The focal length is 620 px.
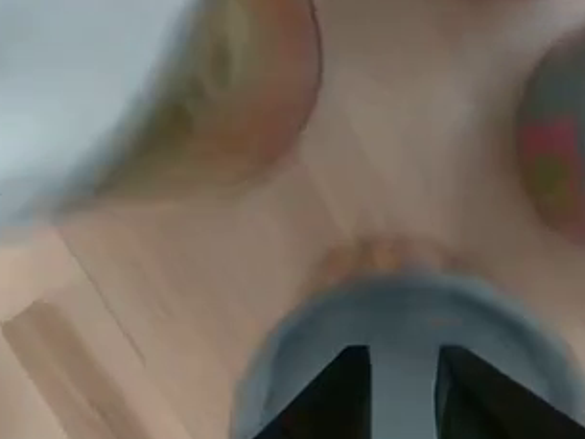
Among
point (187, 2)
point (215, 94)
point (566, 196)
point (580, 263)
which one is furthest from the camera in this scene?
point (580, 263)

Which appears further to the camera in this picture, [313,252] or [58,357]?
[58,357]

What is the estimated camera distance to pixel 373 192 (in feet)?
0.542

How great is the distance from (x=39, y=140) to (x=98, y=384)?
17.8 centimetres

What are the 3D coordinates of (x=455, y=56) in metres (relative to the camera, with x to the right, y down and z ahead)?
(0.041, -0.041, 0.157)

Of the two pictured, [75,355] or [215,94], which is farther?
[75,355]

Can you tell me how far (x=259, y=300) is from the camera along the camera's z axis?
0.173 m

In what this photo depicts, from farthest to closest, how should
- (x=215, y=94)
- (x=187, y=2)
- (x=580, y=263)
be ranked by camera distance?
(x=580, y=263)
(x=215, y=94)
(x=187, y=2)

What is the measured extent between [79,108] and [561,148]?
0.089 metres

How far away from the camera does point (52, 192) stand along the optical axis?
2.62 inches

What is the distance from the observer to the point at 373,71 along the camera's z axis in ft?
0.535

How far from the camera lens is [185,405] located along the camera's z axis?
0.179 meters

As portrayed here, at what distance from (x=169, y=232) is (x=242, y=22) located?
0.097 m

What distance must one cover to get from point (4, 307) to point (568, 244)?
0.622 ft

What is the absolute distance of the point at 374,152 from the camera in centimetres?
16.5

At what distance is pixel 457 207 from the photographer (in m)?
0.160

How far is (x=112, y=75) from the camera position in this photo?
0.208 feet

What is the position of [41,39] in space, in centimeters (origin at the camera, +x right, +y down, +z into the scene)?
(-2.4, -1.7, 6.4)

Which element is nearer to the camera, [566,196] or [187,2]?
[187,2]

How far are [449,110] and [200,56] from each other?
0.101 meters

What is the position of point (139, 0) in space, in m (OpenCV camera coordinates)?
(-0.014, -0.021, 0.062)

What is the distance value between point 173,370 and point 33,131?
124 mm

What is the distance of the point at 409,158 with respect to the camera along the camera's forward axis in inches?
6.40
